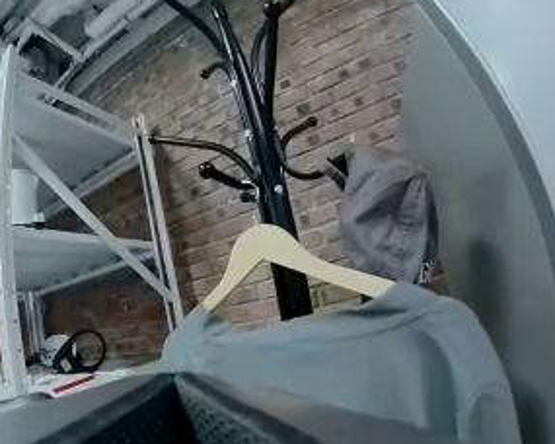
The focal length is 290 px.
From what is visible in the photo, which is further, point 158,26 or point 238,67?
point 158,26

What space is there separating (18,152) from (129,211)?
0.653 meters

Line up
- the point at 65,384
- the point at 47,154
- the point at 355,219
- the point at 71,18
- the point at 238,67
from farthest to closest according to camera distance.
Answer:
the point at 71,18 > the point at 47,154 > the point at 65,384 > the point at 238,67 > the point at 355,219

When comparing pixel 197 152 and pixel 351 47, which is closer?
pixel 351 47

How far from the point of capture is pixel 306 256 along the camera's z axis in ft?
1.225

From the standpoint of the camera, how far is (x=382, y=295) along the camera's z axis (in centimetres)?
32.5

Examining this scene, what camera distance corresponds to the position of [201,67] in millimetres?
1163

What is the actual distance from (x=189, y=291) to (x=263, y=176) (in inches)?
28.92

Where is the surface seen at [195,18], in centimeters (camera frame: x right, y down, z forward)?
(-11.6, -35.0, 43.6)

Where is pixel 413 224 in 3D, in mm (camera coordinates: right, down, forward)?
(169, 3, 376)

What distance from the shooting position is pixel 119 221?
1.186 metres

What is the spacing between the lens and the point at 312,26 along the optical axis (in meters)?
1.035

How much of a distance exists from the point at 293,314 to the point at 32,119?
3.128 ft

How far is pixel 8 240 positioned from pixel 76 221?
92.8cm

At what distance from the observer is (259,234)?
400 millimetres

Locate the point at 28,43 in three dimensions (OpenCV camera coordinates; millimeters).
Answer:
(-1162, -948, 990)

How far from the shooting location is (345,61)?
3.236 ft

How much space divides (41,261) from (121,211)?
1.534 feet

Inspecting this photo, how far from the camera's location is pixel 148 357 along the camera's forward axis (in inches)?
41.20

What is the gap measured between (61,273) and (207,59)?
3.776 feet

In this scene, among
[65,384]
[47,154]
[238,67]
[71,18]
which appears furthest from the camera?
[71,18]

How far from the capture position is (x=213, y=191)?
1070 millimetres
